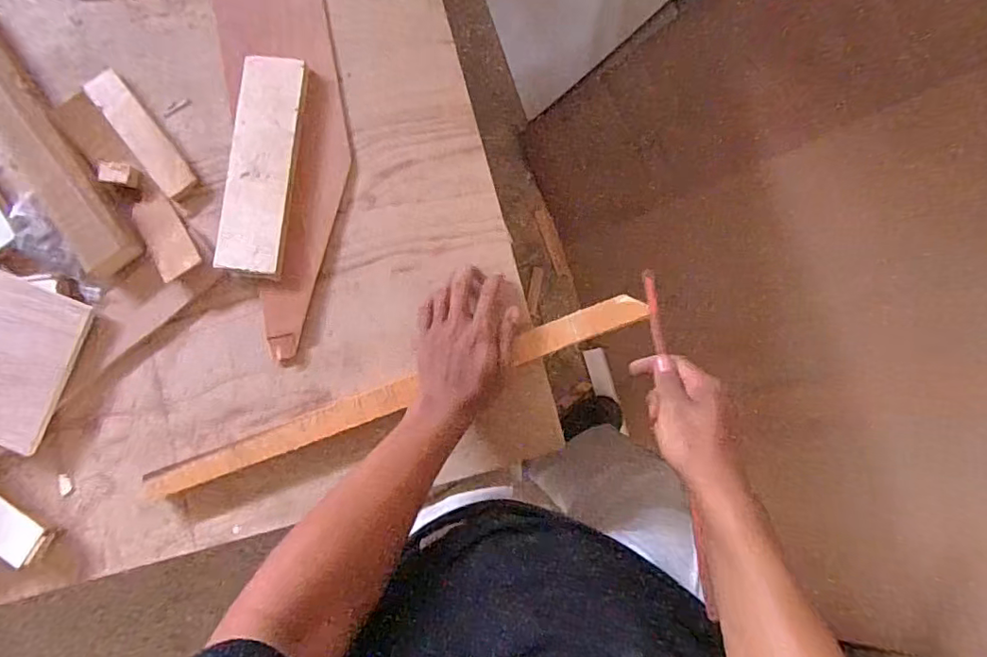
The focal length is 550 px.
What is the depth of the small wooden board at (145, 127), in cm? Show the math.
Opposite edges: (97, 74), (186, 194)
Actual size ≈ 17.1 cm
Size in pixels = √((186 - 97)² + (194 - 74)²) = 149 px
Depth = focal length × actual size / size in pixels = 550 × 17.1 / 149 = 63.1 cm
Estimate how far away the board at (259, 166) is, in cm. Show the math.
Opposite edges: (275, 56), (244, 276)
Actual size ≈ 24.8 cm
Size in pixels = √((275 - 244)² + (276 - 56)²) = 222 px
Depth = focal length × actual size / size in pixels = 550 × 24.8 / 222 = 61.4 cm
